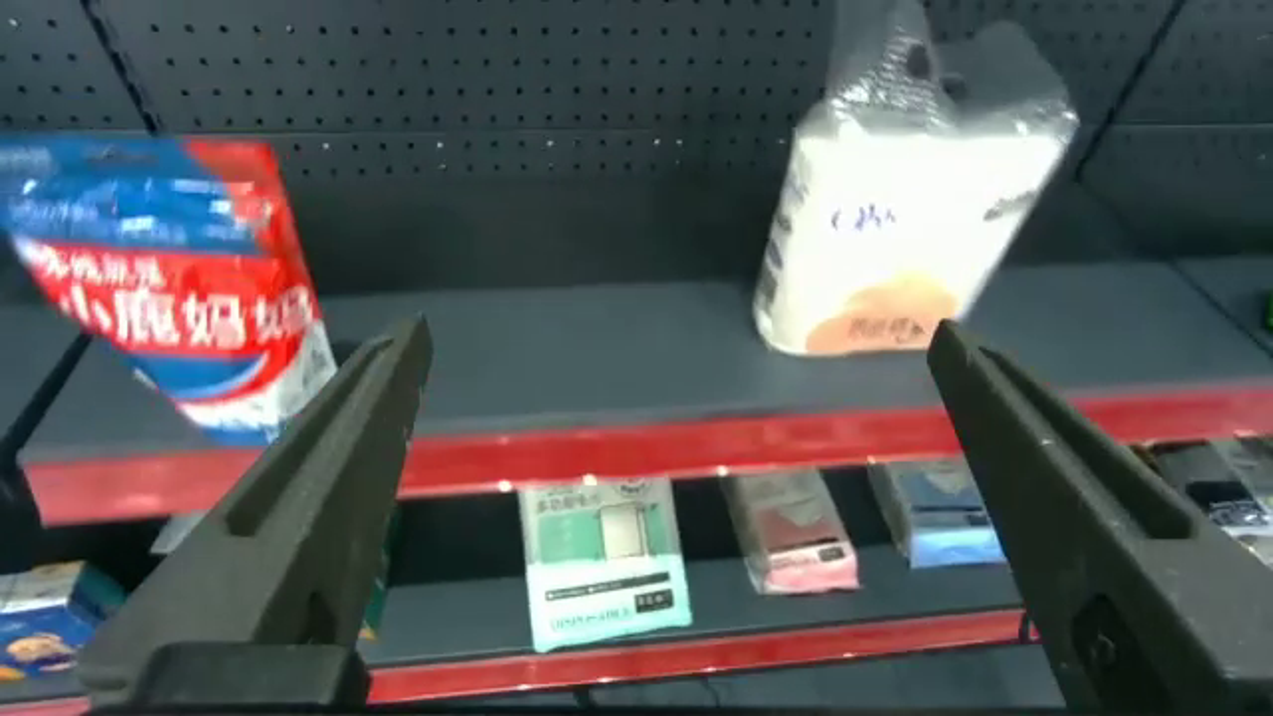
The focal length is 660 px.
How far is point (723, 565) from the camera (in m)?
0.80
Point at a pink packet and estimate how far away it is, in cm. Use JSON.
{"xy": [792, 537], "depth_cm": 78.3}
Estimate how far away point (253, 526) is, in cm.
8.1
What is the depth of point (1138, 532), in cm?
8.0
